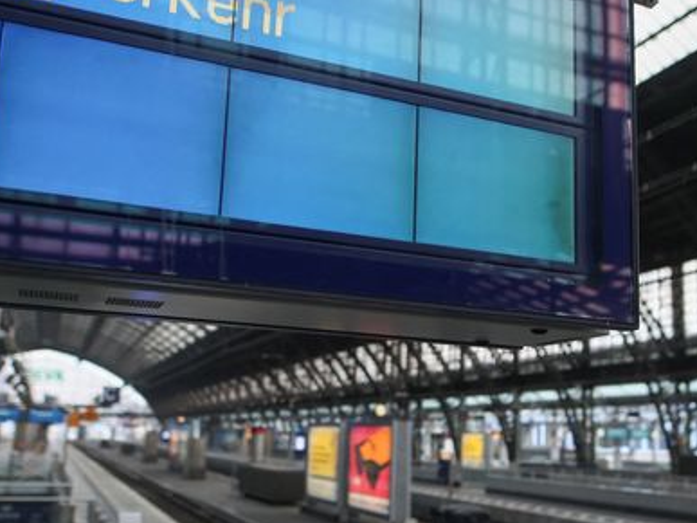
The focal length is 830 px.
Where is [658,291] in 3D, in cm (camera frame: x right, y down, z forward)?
(1729, 165, 4527)

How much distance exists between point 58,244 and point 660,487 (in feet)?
102

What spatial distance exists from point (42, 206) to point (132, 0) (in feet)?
3.62

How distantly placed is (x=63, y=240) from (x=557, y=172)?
2661 mm

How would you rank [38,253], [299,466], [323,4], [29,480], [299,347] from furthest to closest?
[299,347], [299,466], [29,480], [323,4], [38,253]

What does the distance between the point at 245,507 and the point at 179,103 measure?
105ft

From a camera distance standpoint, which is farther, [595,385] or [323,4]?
[595,385]

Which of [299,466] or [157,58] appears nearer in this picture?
[157,58]

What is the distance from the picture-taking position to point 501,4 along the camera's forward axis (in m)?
4.95

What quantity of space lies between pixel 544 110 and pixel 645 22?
24923 millimetres

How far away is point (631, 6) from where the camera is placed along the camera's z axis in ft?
17.6

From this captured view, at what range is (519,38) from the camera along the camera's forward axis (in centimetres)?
494

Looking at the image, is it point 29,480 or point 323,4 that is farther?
point 29,480

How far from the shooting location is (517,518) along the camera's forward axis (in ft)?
90.1

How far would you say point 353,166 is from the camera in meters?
4.41

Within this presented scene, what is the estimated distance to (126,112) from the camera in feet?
13.3

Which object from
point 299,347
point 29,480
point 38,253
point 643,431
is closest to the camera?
point 38,253

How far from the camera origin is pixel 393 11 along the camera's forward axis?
4.68 m

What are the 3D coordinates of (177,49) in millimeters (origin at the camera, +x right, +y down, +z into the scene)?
(-817, -1016, 4209)

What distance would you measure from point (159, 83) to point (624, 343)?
139 ft

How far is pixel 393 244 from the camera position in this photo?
4.32 meters

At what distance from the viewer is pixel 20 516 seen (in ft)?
61.0

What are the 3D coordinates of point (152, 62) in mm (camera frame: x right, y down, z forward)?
(-926, -942, 4158)
